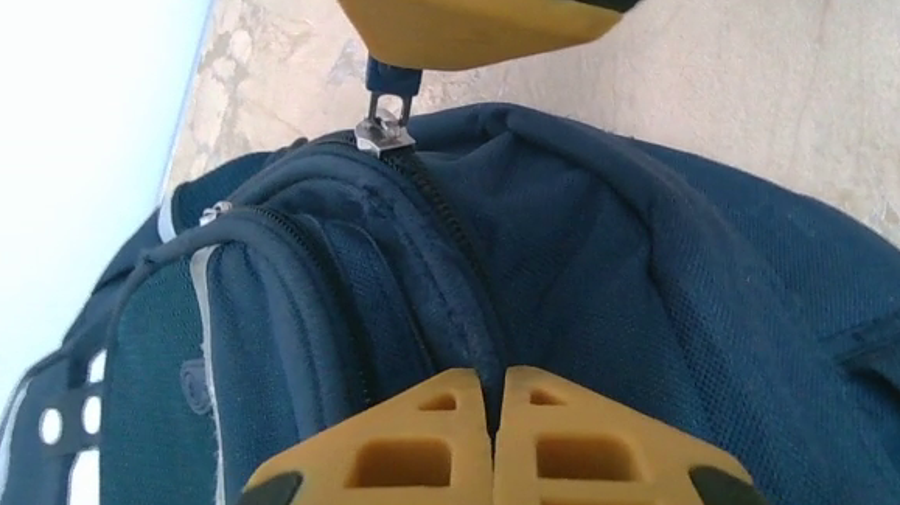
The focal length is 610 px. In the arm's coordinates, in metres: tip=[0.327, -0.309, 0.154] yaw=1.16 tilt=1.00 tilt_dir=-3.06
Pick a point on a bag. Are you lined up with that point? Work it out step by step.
Bag: at (701, 294)
Going straight down, the gripper lands at: (741, 406)
Gap right in the picture ~ 0.020 m (as if seen from straight overhead; perspective puts the point's pixel left of the landing spot)
Gap up in the picture ~ 0.020 m
Picture right, in the arm's axes = (cos(yaw), sin(yaw)) = (cos(1.16), sin(1.16)) = (0.399, 0.917)
Picture up, in the arm's axes = (-sin(yaw), cos(yaw)) = (-0.917, 0.399)
Move = gap right * picture right + gap up * picture up = 0.020 * (0.399, 0.917) + 0.020 * (-0.917, 0.399) = (-0.010, 0.026) m
Target = tip + move = (0.327, -0.309) + (-0.010, 0.026) = (0.317, -0.283) m
Length of the move = sqrt((-0.010)**2 + 0.026**2) = 0.028 m
Lined up (within 0.02 m)? 0.028 >= 0.02, so no
